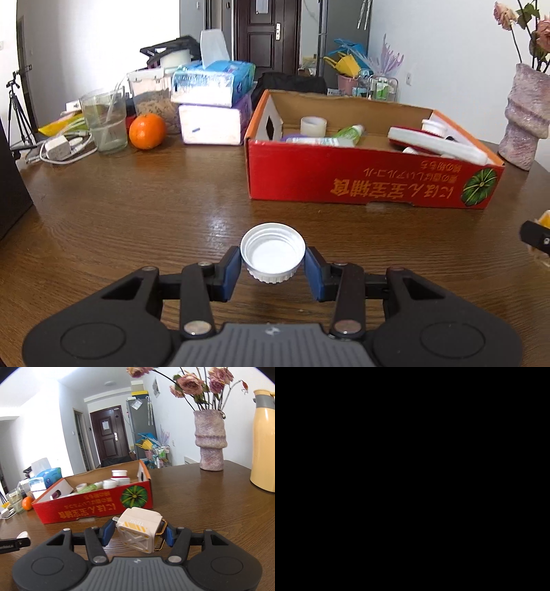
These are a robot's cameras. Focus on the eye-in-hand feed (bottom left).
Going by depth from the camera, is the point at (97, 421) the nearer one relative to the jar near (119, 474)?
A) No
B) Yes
A)
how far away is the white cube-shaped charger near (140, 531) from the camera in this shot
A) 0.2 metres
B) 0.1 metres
B)
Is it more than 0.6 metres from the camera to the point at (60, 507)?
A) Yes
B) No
B)
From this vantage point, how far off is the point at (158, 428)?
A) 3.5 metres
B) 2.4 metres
B)
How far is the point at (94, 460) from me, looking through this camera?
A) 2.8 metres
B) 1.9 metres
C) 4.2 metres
C)
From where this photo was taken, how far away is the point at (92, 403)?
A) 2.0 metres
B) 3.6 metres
B)
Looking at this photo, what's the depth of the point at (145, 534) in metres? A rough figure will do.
0.1 metres
